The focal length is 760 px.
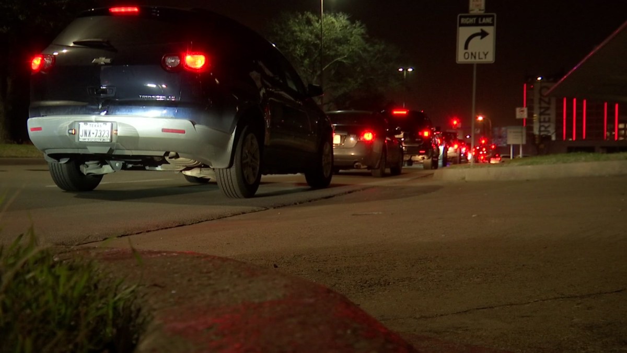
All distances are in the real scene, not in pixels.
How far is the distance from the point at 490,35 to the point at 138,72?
28.8 feet

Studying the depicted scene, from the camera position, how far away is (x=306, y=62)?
172 feet

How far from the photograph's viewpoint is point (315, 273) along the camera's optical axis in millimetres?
5008

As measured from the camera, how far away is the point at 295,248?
19.5ft

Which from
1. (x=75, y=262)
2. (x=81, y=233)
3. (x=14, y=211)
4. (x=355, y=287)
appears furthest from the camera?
(x=14, y=211)

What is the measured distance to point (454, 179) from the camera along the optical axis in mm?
14930

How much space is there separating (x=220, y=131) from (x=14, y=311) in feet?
20.0

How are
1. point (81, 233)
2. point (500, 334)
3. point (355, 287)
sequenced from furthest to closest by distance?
point (81, 233)
point (355, 287)
point (500, 334)

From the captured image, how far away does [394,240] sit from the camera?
6.35 metres

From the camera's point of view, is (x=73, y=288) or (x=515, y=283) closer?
(x=73, y=288)

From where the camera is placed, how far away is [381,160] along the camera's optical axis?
17078 millimetres

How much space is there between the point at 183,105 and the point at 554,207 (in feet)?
14.0

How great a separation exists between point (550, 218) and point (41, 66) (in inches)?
224

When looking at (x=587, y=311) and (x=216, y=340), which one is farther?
(x=587, y=311)

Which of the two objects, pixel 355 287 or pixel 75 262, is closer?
pixel 75 262

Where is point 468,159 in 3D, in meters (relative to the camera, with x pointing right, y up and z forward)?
(7.81, 0.84, 38.28)

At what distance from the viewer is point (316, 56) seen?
5247 cm

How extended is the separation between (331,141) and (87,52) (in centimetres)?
497

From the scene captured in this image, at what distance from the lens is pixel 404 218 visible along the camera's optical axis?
7.86 meters

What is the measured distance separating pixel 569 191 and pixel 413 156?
1363 cm

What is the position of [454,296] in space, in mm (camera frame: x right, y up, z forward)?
(840, -711, 4508)

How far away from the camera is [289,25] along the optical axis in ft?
170

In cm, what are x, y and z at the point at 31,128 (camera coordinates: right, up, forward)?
(-318, 54, 855)
